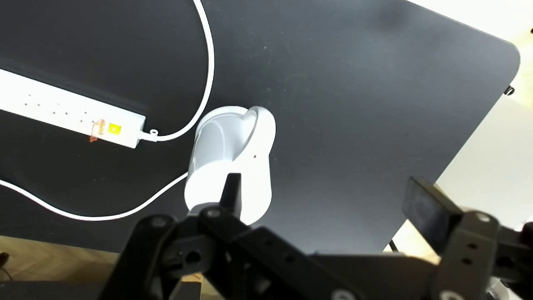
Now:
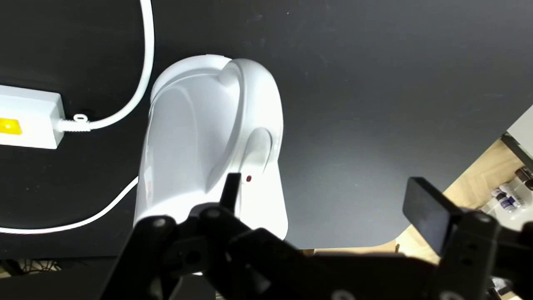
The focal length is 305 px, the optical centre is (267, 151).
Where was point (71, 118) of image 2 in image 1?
[147, 132]
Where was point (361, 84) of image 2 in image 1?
[327, 138]
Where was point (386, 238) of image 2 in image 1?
hidden
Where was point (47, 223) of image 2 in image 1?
[94, 212]
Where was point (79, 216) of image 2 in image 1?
[120, 209]
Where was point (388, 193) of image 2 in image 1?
[350, 230]
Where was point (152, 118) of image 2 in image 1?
[198, 138]
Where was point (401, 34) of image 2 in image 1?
[350, 110]
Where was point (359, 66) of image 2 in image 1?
[326, 126]
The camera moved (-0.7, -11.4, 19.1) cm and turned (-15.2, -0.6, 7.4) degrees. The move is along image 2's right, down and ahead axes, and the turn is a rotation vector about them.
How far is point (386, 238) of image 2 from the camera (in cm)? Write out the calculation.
Same point in image 1: hidden, so can't triangulate
Depth ~ 70.6 cm
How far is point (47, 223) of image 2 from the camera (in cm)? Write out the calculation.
Same point in image 1: (94, 212)
Lens distortion: small
Without the rotation = (94, 212) rotated by (15.2, 0.6, -7.4) degrees = (106, 151)
Disparity in y = 151 - 223 = -72 px
Pixels from centre = 151 - 151 = 0 px
Depth = (focal length * move down - pixels from centre * move ahead) / disparity = (305 * (-11.4) - 0 * 19.1) / (-72) = (-3477 - 0) / (-72) = -3477 / (-72) = 48.3 cm
